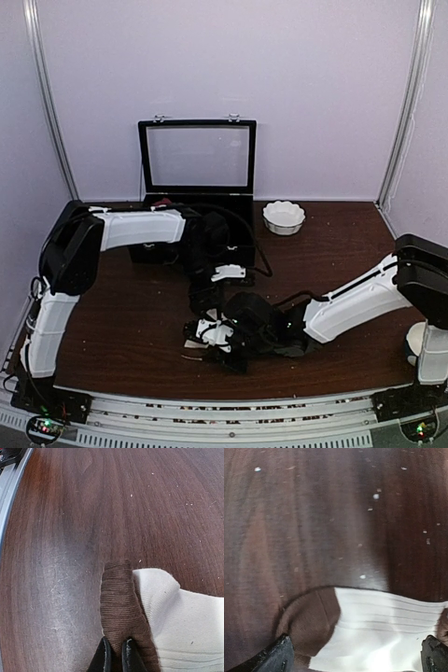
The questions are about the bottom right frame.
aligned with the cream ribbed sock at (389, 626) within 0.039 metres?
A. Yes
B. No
A.
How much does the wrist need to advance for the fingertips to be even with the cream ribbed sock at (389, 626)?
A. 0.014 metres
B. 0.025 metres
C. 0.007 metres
B.
